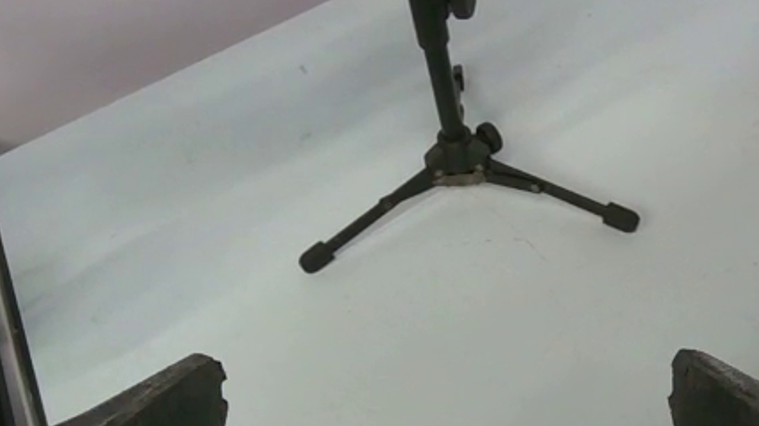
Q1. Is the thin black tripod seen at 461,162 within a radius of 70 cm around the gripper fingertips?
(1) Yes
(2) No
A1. 1

